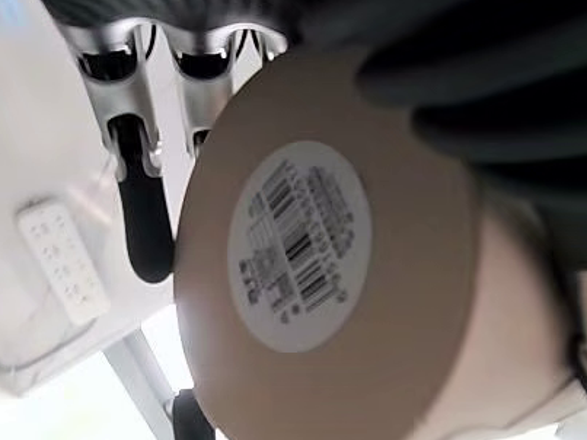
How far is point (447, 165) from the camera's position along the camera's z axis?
6.6 cm

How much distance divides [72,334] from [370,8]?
84.2 centimetres

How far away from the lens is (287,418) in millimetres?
81

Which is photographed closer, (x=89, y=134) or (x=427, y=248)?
(x=427, y=248)

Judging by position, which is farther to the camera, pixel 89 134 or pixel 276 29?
pixel 89 134

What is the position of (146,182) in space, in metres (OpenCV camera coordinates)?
(-0.042, -0.010, 0.128)

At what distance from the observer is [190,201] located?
11.4 cm

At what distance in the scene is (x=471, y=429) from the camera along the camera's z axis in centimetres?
7.2

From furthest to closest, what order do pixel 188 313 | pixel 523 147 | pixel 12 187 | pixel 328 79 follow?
pixel 12 187
pixel 188 313
pixel 328 79
pixel 523 147

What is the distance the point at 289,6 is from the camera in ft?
0.249

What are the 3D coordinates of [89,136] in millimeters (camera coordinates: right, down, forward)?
(-308, -124, 687)

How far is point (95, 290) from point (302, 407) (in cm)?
76.1

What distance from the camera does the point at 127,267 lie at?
2.601ft

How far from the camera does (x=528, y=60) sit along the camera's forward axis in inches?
2.06

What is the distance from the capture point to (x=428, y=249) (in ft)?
0.217

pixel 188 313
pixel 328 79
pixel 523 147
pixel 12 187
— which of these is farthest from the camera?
pixel 12 187

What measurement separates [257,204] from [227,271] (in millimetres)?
17

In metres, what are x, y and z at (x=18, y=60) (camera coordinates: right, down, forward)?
(-0.360, -0.206, 0.604)

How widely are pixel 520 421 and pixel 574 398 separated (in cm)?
1.3

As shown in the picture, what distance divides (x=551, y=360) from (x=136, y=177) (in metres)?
0.108

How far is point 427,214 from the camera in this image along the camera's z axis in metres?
0.067

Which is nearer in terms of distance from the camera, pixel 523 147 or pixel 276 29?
pixel 523 147
